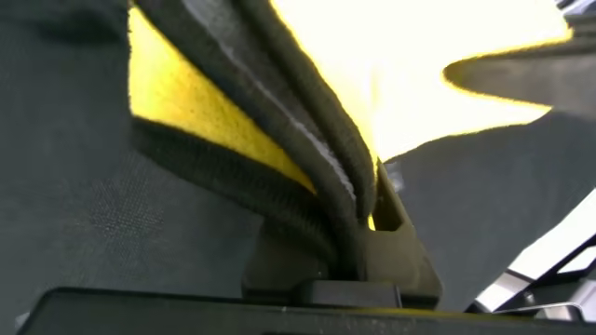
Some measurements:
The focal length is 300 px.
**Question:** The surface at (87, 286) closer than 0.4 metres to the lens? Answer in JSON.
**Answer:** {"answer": true}

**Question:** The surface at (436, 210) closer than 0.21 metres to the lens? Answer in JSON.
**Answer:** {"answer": false}

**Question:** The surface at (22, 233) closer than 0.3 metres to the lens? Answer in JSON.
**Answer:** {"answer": true}

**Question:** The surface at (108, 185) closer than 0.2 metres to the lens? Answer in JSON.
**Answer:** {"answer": true}

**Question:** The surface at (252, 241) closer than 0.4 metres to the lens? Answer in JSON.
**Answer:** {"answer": true}

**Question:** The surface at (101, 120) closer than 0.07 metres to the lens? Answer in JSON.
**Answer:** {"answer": false}

